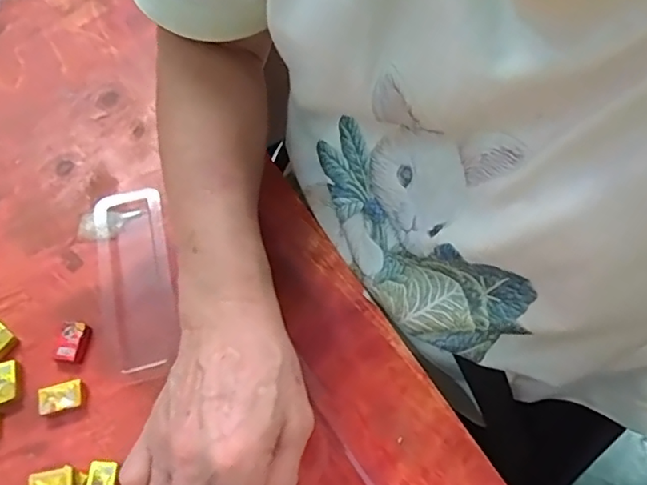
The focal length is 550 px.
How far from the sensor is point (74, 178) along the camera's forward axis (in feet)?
1.38

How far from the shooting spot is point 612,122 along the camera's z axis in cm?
19.6

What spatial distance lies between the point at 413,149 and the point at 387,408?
0.15 m

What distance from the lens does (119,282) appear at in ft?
1.23

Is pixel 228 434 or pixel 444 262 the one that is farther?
pixel 444 262

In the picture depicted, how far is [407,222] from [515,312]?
0.253 ft

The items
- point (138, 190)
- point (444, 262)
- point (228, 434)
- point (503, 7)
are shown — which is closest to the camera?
point (503, 7)

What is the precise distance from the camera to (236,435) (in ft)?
0.82

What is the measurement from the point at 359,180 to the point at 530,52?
15.1cm

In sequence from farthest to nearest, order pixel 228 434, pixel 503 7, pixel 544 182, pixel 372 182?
pixel 372 182
pixel 228 434
pixel 544 182
pixel 503 7

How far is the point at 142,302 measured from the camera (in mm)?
364

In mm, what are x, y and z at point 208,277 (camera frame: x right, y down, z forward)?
(-62, 19, 298)

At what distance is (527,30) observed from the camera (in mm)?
199

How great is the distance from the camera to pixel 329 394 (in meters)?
0.33

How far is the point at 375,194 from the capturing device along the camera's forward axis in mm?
336

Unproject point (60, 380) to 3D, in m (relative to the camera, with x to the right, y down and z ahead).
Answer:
(-0.167, 0.088, 0.349)

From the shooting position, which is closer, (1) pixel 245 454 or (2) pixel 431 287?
(1) pixel 245 454

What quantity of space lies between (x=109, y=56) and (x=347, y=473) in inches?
15.57

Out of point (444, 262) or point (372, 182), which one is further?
point (372, 182)

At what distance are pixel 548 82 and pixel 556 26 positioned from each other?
0.02m

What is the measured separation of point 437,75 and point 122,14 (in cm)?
37.7

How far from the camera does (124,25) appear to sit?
494 mm

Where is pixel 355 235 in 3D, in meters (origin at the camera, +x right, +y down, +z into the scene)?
(0.020, -0.004, 0.347)
